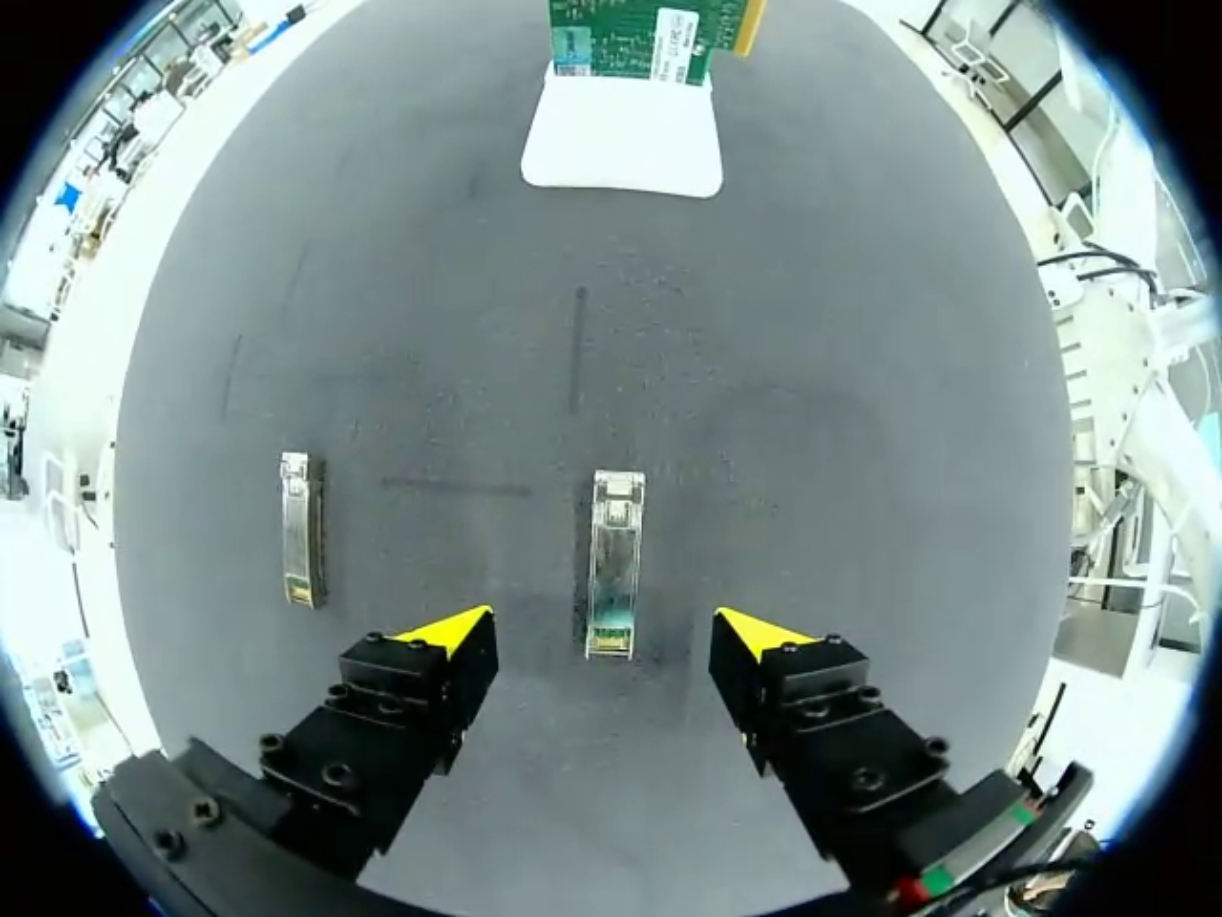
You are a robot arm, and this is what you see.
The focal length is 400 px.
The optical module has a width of 1.5 centimetres.
